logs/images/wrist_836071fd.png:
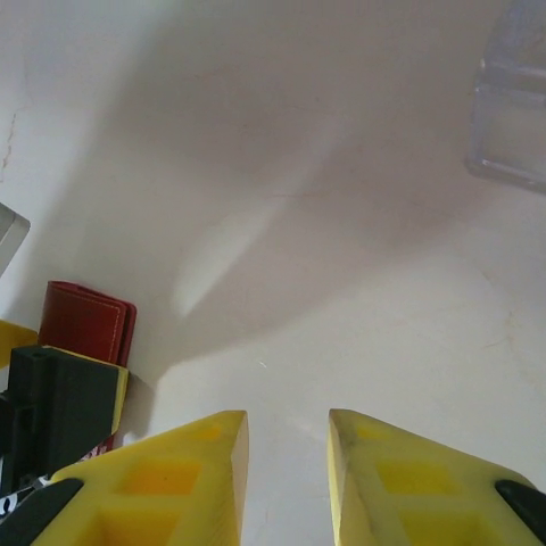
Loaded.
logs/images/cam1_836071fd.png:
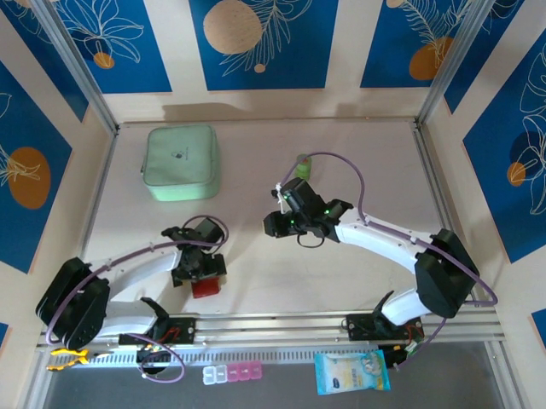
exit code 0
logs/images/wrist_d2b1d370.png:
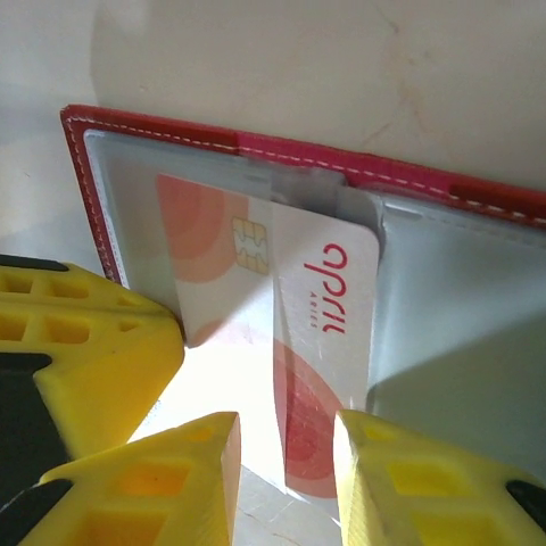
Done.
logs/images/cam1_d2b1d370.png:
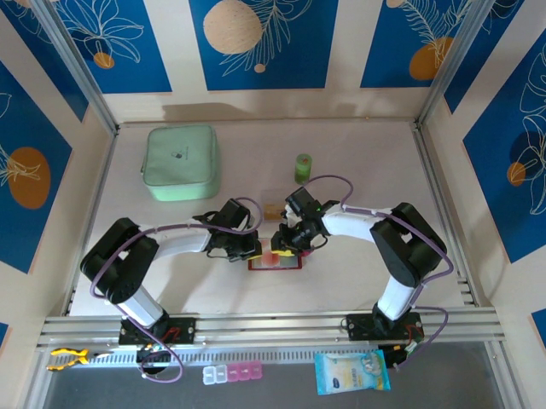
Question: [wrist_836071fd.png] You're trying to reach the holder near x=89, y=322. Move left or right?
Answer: That's left.

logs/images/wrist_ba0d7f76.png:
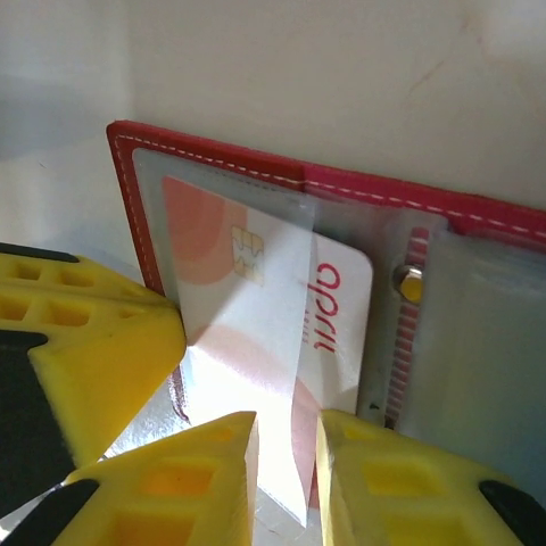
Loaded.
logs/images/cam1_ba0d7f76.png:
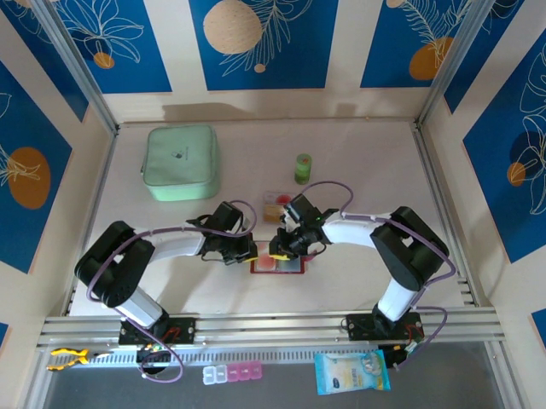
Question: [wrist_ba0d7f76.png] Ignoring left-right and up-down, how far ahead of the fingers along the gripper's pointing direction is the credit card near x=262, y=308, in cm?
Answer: Close to 1.2 cm.

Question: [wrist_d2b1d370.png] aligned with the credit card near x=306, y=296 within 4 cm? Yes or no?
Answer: yes

